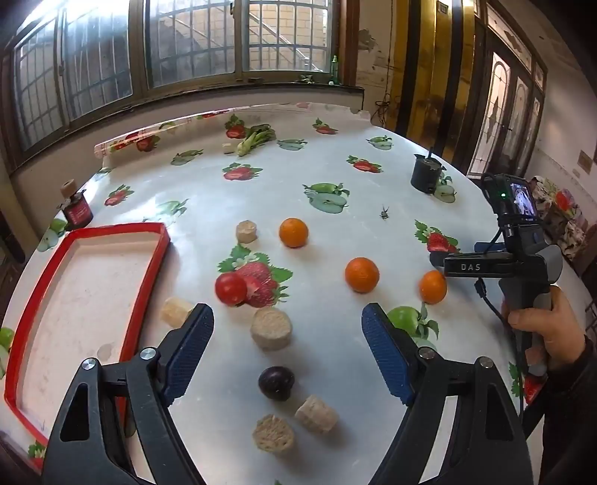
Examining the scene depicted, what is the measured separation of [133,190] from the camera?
0.391 metres

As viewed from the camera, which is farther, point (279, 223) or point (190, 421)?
point (279, 223)

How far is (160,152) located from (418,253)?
0.646 meters

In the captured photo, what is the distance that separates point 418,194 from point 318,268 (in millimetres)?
284

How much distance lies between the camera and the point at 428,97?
3.159 feet

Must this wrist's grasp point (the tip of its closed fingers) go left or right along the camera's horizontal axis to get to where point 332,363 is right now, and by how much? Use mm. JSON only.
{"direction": "right", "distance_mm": 39}

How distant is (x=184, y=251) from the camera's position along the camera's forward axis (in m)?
0.267

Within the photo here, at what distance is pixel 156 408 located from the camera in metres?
0.045

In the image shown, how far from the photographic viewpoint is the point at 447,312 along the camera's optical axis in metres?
0.202

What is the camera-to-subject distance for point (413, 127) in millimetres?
1164

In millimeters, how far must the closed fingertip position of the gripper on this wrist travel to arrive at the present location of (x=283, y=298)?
94

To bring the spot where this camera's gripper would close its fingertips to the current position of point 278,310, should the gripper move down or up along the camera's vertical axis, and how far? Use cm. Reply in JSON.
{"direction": "down", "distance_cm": 1.9}

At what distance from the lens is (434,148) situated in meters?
1.180

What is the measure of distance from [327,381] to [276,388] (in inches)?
1.83

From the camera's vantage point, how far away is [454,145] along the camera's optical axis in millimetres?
1223

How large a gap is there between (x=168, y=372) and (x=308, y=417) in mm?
110

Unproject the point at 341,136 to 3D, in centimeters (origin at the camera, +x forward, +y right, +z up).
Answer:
(61.3, 16.1, 31.8)

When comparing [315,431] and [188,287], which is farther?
[188,287]

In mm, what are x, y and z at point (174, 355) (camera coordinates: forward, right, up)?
(71, -42, -41)

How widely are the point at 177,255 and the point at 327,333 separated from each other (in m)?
0.196

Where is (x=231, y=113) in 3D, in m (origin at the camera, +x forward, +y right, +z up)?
(0.562, -0.156, 0.371)

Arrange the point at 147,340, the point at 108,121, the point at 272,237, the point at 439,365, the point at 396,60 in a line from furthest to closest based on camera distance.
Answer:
the point at 396,60, the point at 108,121, the point at 272,237, the point at 147,340, the point at 439,365

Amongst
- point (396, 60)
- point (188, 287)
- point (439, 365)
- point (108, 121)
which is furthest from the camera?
point (396, 60)

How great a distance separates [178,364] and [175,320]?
123mm

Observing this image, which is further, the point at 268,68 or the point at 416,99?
the point at 268,68

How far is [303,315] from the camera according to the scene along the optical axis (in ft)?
0.686

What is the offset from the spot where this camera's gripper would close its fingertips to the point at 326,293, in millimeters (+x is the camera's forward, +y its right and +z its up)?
(96, 41, -15)
